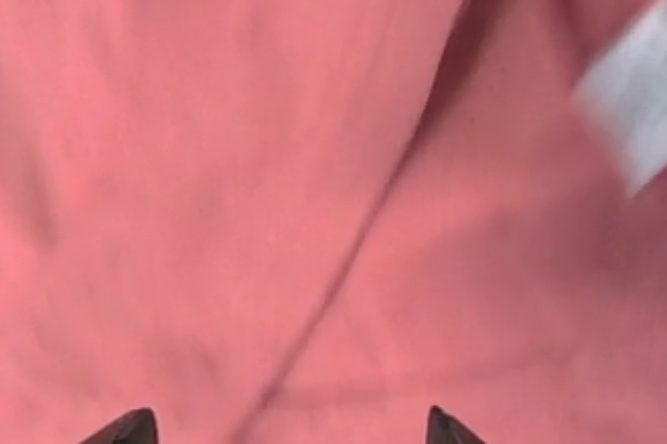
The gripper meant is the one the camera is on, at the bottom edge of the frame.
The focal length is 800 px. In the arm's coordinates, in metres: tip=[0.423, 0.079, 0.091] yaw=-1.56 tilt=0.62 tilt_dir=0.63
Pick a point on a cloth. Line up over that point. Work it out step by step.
Cloth: pixel (45, 142)
Spot straight below the gripper: (404, 306)
Error right in the image ≈ -0.109 m
Error up in the image ≈ 0.037 m
Image right, in the arm's axes = (cos(yaw), sin(yaw)) = (cos(-1.56), sin(-1.56)) = (0.011, -1.000)
Image up, in the arm's axes = (-sin(yaw), cos(yaw)) = (1.000, 0.011)
Move = error right · image right + error up · image up = -0.109 · (0.011, -1.000) + 0.037 · (1.000, 0.011) = (0.036, 0.109) m
New position = tip + move = (0.423, 0.079) + (0.036, 0.109) = (0.459, 0.188) m
Distance to move = √(0.036² + 0.109²) = 0.115 m
Lined up before the move (within 0.02 m)? 0.115 ≥ 0.02, so no
